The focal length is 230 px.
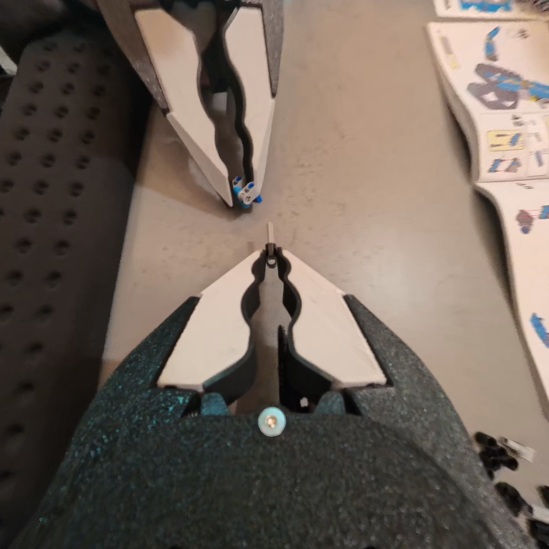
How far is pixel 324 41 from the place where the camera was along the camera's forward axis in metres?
0.230

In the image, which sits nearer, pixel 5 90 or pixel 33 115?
pixel 33 115

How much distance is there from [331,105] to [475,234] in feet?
0.550

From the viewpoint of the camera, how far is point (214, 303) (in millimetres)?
91

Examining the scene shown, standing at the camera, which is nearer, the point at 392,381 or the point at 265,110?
the point at 392,381

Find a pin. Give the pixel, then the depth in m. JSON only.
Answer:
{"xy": [270, 237], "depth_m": 0.154}

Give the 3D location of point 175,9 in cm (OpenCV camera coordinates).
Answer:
(-5.4, -14.4, 12.5)

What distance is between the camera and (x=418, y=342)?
16.7cm

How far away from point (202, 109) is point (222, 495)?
16.8cm

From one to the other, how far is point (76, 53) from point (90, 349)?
0.774 feet

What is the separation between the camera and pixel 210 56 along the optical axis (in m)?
0.148

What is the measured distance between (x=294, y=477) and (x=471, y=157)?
27.5 centimetres

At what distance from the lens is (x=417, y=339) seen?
6.59 inches

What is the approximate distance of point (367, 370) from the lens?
0.218ft

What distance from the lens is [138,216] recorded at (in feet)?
0.592

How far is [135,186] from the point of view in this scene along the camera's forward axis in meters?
0.186

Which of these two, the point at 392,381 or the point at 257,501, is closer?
the point at 257,501

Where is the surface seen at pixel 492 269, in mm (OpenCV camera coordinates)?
(172, -4, 182)
